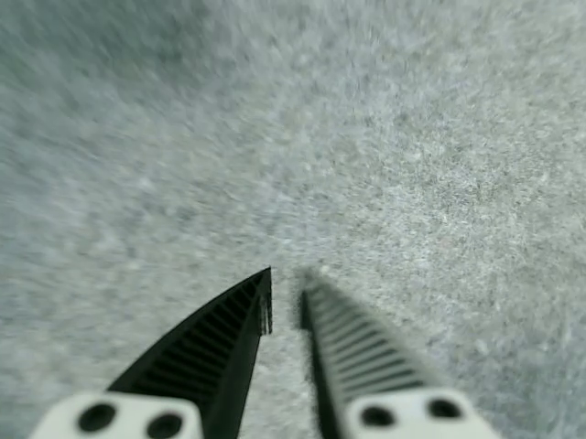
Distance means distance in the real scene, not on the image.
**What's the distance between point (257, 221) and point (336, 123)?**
5.8 cm

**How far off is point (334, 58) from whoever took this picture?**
18.2 cm

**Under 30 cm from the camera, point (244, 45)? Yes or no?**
yes

